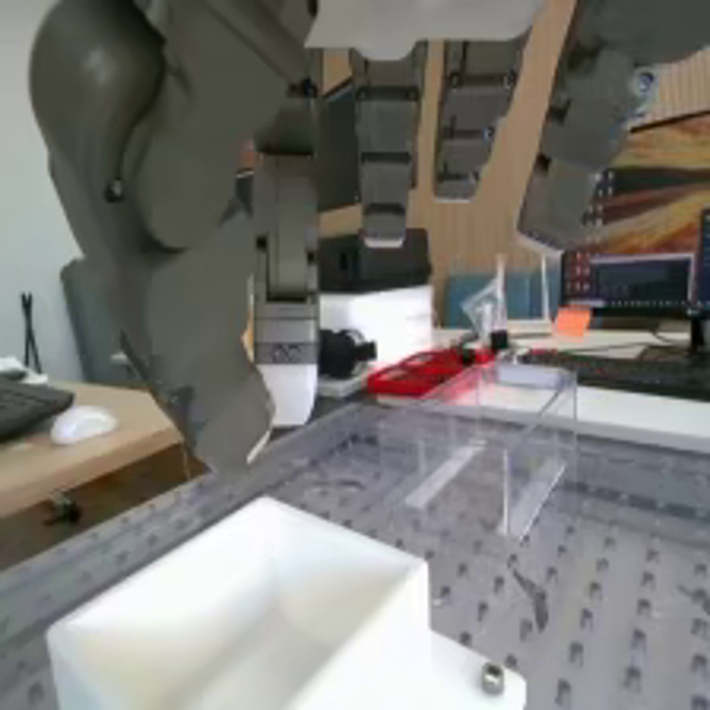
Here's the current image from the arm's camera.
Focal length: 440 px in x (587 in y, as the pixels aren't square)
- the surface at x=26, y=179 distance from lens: 2.83 m
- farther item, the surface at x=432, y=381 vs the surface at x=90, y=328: The surface at x=90, y=328
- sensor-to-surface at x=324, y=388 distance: 1.01 m
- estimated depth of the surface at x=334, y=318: 1.21 m
